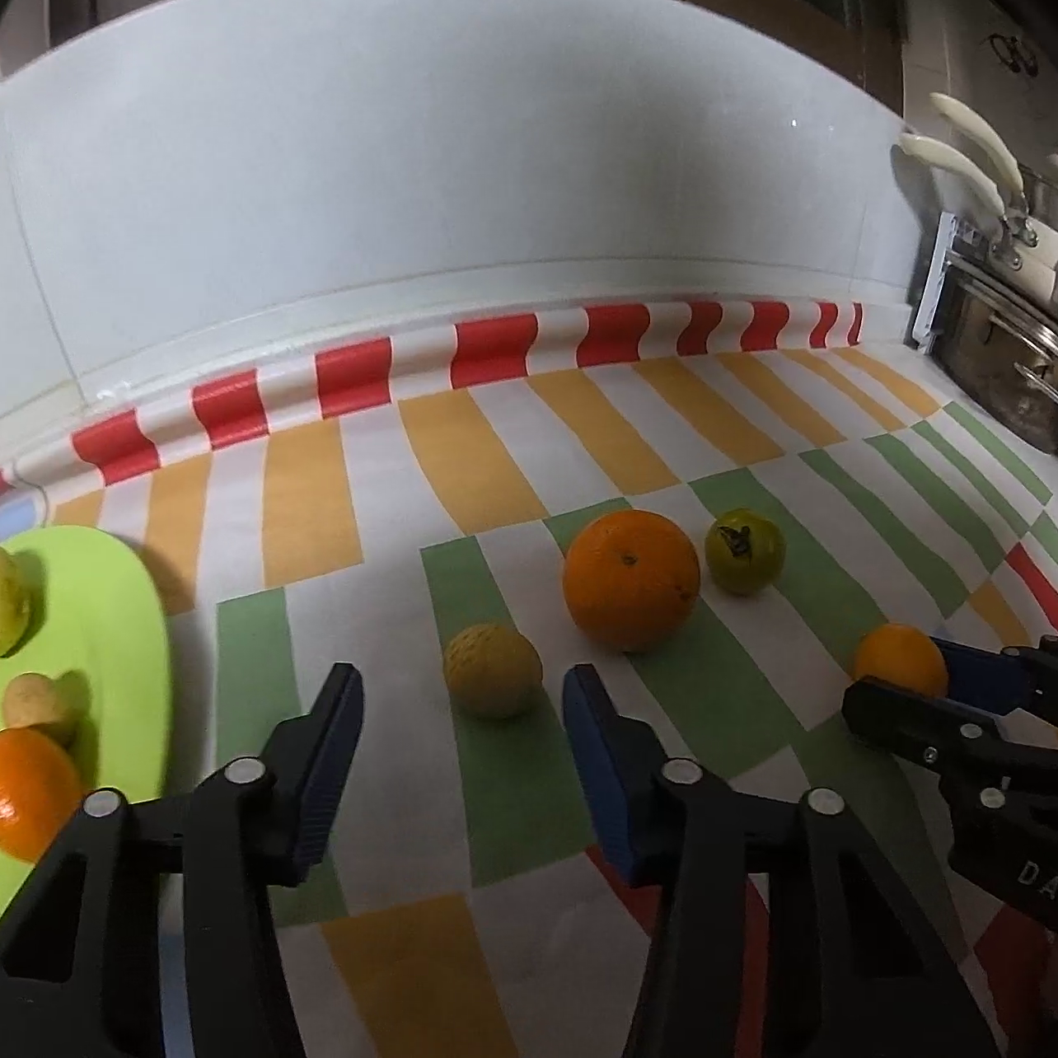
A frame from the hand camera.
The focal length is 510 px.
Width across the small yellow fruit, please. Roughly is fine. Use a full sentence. The small yellow fruit measures 3 cm across.
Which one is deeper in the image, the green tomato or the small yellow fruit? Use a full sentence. Ranking the small yellow fruit and the green tomato by depth, the farther comes out as the green tomato.
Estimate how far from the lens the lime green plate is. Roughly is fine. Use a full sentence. The distance from the camera to the lime green plate is 14 cm.
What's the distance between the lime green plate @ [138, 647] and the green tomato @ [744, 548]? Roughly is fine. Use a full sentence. The distance from the lime green plate to the green tomato is 20 cm.
